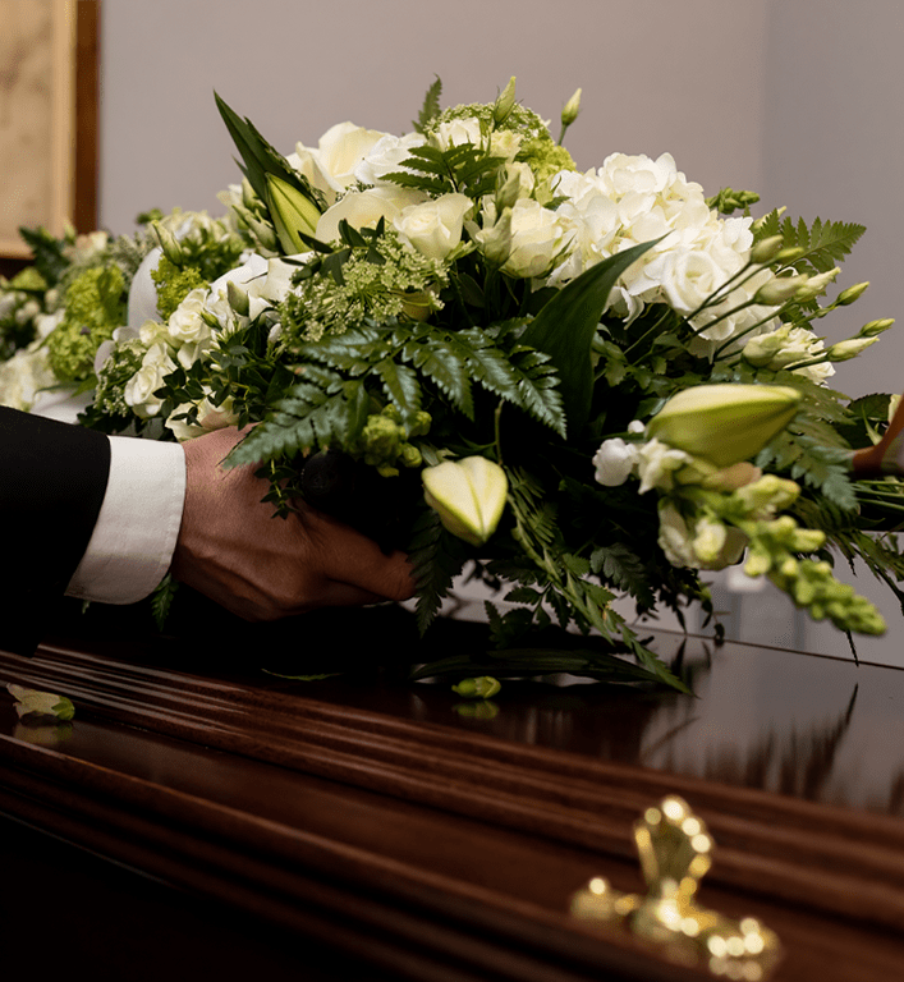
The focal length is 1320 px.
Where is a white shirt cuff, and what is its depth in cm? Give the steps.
Location: (133, 523)
Opposite edges: (108, 602), (160, 443)
Span in the image = sqrt((160 - 108)^2 + (602 - 443)^2) = 167 px
Actual span: about 8.7 cm
Distance from the camera = focal length * actual span / span in the image = 1320 * 8.7 / 167 = 68.8 cm
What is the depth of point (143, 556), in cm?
68.4
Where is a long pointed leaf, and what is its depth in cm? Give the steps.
Location: (577, 329)
Opposite edges: (572, 434), (600, 262)
Span in the image = sqrt((600 - 572)^2 + (434 - 262)^2) = 174 px
Actual span: about 8.2 cm
Distance from the camera = focal length * actual span / span in the image = 1320 * 8.2 / 174 = 62.2 cm
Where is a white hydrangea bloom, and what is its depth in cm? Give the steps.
Location: (675, 256)
Opposite edges: (563, 171), (762, 320)
Span in the image = sqrt((762 - 563)^2 + (320 - 171)^2) = 249 px
Actual span: about 12.4 cm
Distance from the camera = focal length * actual span / span in the image = 1320 * 12.4 / 249 = 65.7 cm
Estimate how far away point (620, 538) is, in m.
0.66
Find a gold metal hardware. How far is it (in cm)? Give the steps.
Location: (677, 900)
Opposite edges: (636, 824), (761, 980)
Span in the image = sqrt((761 - 636)^2 + (980 - 824)^2) = 200 px
Actual span: about 6.7 cm
Distance from the camera = focal length * actual span / span in the image = 1320 * 6.7 / 200 = 44.2 cm
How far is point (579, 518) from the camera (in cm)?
65.8
